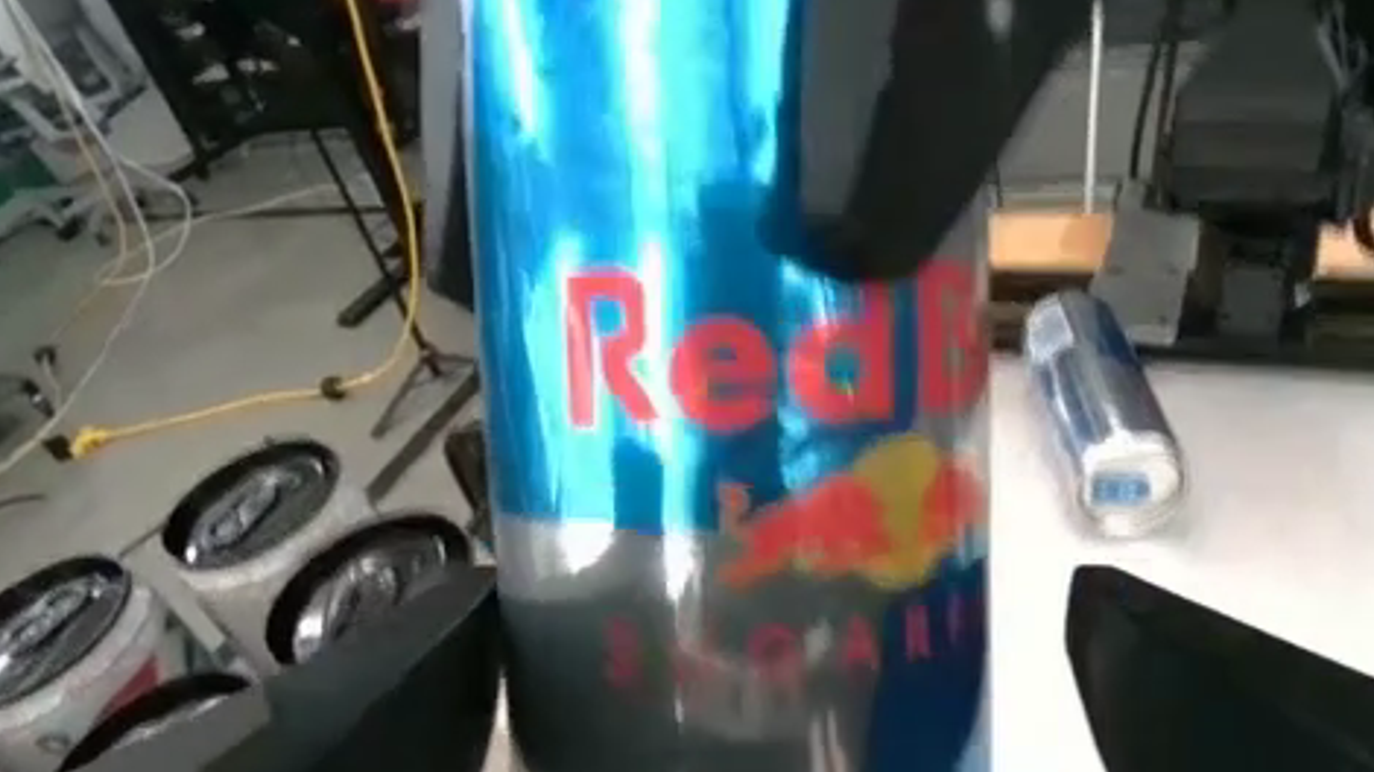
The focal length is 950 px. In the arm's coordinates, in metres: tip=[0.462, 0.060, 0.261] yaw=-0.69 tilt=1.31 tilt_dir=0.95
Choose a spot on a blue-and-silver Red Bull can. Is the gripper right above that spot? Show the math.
Blue-and-silver Red Bull can: pixel (729, 460)
Where the gripper would land: (779, 602)
Offset right in the picture: about 0.001 m
Offset up in the picture: about -0.016 m, ignoring height (the point only appears above the landing spot because of the viewpoint)
Picture right, in the arm's axes = (cos(yaw), sin(yaw)) = (cos(-0.69), sin(-0.69)) = (0.771, -0.637)
Picture up, in the arm's axes = (-sin(yaw), cos(yaw)) = (0.637, 0.771)
Move = offset right * picture right + offset up * picture up = 0.001 * (0.771, -0.637) + (-0.016) * (0.637, 0.771) = (-0.009, -0.013) m
Goal = tip + move = (0.462, 0.060) + (-0.009, -0.013) = (0.453, 0.047) m
Length of the move = sqrt((-0.009)^2 + (-0.013)^2) = 0.016 m
Lined up (within 0.02 m)? 0.016 < 0.02, so yes
